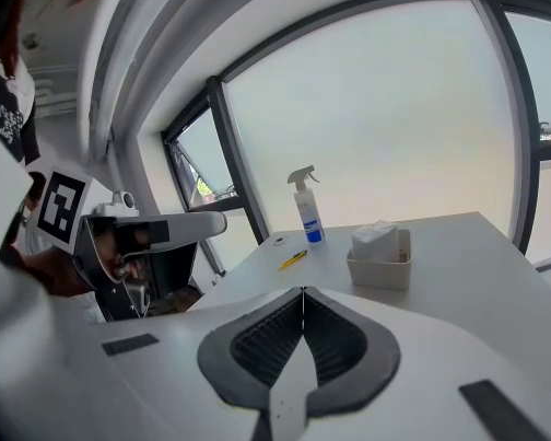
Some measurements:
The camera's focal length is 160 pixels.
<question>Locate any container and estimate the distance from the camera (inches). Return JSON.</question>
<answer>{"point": [378, 270], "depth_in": 10.1}</answer>
